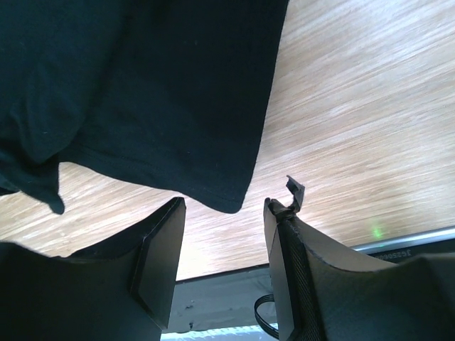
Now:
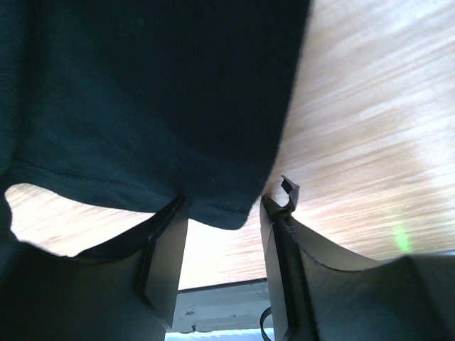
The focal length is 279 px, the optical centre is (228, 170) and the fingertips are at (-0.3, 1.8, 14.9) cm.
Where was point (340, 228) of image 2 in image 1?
[321, 211]
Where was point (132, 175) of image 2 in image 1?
[156, 157]
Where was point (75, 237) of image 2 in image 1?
[99, 220]
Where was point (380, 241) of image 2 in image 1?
[355, 225]
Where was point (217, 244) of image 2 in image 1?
[218, 228]
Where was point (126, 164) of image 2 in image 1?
[153, 147]
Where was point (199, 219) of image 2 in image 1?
[205, 200]
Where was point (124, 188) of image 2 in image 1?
[148, 168]
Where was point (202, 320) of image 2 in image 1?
[199, 315]
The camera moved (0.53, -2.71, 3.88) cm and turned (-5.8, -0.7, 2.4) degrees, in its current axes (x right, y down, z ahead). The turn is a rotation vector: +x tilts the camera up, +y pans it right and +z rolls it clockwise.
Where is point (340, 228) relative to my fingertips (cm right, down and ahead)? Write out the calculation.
Same point in image 1: (321, 211)
Lens distortion: small
Corrected for the turn = (321, 211) rotated by (5.8, 0.7, -2.4) degrees = (325, 179)
Disparity in y = 179 - 228 = -49 px
Pixels from centre = 179 - 170 = 9 px
Depth = (focal length * move down - pixels from centre * move ahead) / disparity = (279 * (-2.71) - 9 * 3.88) / (-49) = (-756.09 - 34.92) / (-49) = -791.01 / (-49) = 16.1 cm
Right of the camera = (x - centre x) * depth / focal length = (340 - 228) * 16.1 / 279 = 6.5 cm
Down from the camera = (y - centre y) * depth / focal length = (228 - 170) * 16.1 / 279 = 3.3 cm
From the fingertips = (right, down, depth) - fingertips = (6.5, 3.3, 16.1) - (-0.3, 1.8, 14.9) = (6.8, 1.5, 1.2) cm
Between the fingers? no
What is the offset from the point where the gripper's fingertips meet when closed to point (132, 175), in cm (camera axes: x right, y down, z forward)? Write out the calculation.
Same point in image 1: (156, 157)
Lens distortion: small
Corrected for the turn = (156, 157) rotated by (5.8, 0.7, -2.4) degrees = (158, 132)
Disparity in y = 132 - 175 = -43 px
Pixels from centre = 132 - 170 = -38 px
Depth = (focal length * move down - pixels from centre * move ahead) / disparity = (279 * (-2.71) - (-38) * 3.88) / (-43) = (-756.09 - (-147.44)) / (-43) = -608.65 / (-43) = 14.2 cm
Right of the camera = (x - centre x) * depth / focal length = (132 - 228) * 14.2 / 279 = -4.9 cm
Down from the camera = (y - centre y) * depth / focal length = (175 - 170) * 14.2 / 279 = 0.3 cm
From the fingertips = (right, down, depth) - fingertips = (-4.9, 0.3, 14.2) - (-0.3, 1.8, 14.9) = (-4.6, -1.5, -0.7) cm
Between the fingers? maybe
